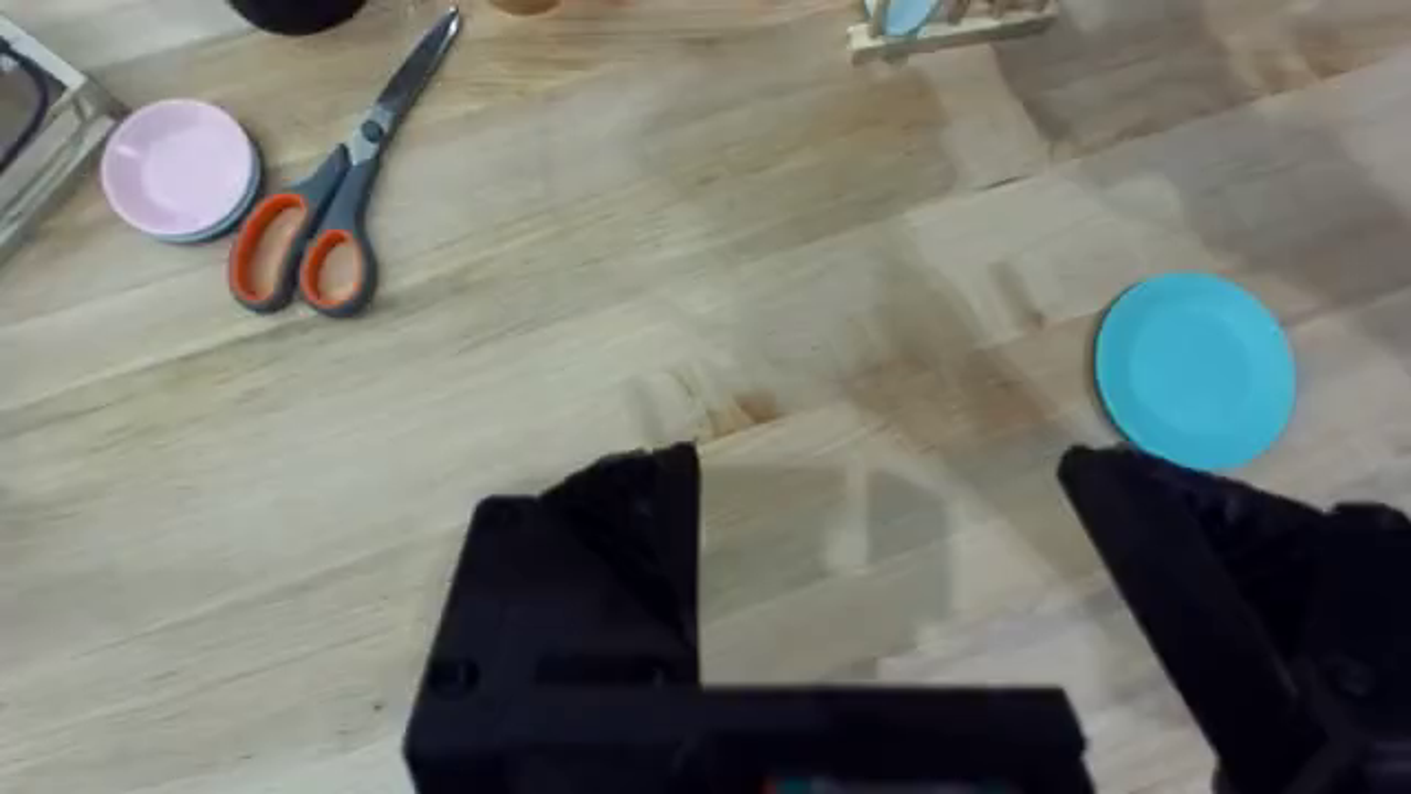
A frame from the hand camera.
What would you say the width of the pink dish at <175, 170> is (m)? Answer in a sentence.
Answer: The pink dish at <175, 170> is roughly 0.086 meters across.
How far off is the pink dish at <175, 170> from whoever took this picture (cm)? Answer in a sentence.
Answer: The pink dish at <175, 170> sits 44.6 centimeters from the camera.
